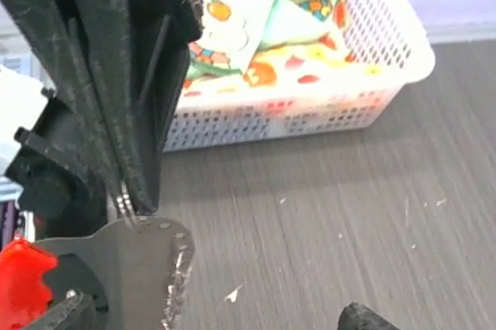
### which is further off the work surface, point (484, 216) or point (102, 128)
point (102, 128)

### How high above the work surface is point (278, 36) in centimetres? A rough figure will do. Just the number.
6

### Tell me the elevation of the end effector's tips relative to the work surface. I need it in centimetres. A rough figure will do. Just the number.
34

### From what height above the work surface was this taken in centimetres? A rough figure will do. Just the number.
48

